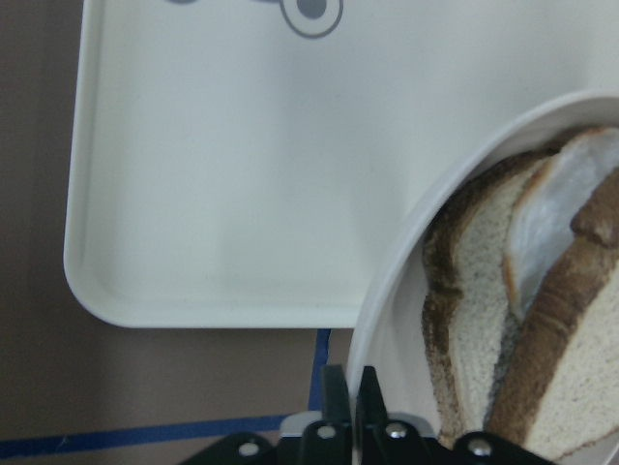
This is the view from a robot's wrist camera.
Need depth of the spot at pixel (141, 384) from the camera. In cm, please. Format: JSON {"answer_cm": 23.8}
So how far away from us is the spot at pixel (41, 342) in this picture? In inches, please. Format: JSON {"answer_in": 8.6}
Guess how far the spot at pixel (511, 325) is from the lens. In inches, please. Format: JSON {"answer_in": 6.1}
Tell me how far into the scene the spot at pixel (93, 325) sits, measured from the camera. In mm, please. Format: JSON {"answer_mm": 226}
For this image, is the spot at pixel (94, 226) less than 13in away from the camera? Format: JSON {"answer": true}
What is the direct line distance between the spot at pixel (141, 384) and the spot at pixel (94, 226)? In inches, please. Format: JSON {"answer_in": 3.4}
